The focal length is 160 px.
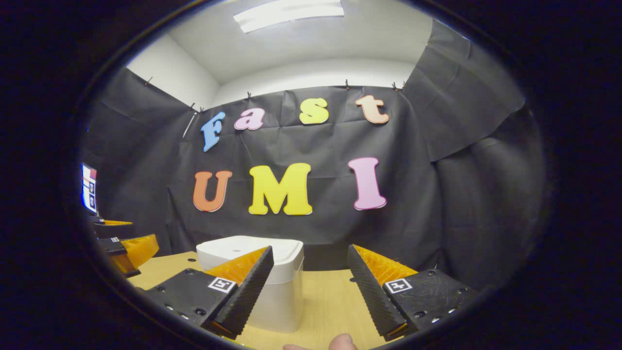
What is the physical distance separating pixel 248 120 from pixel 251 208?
0.70 meters

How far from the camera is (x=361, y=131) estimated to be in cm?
83.5

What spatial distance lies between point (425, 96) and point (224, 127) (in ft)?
4.54

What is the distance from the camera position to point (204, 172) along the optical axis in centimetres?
86.4

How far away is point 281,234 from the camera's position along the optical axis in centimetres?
73.3

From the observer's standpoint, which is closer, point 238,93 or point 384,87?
point 384,87

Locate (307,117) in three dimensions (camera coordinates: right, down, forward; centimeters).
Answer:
(-4.4, -46.6, 92.9)

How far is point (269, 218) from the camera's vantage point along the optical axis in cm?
76.2

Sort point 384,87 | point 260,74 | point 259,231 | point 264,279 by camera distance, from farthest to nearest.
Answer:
1. point 260,74
2. point 384,87
3. point 259,231
4. point 264,279

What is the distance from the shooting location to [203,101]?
1.57 meters

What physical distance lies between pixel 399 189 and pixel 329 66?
2.15 meters

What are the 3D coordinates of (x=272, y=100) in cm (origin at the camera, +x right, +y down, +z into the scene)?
(-32.0, -70.6, 102.0)

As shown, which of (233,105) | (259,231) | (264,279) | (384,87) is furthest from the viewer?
(233,105)

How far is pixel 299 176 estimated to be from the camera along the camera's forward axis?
804mm

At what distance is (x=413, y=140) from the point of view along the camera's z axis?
73.3 cm

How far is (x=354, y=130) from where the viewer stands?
84.8 centimetres

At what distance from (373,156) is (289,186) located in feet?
1.57

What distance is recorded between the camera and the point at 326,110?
933 mm

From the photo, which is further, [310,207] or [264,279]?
[310,207]

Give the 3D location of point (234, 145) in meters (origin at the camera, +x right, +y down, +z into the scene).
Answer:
(-0.530, -0.268, 0.906)

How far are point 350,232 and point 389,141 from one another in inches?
23.20

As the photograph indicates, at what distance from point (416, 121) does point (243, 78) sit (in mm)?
2619

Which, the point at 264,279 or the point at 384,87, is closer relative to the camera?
the point at 264,279
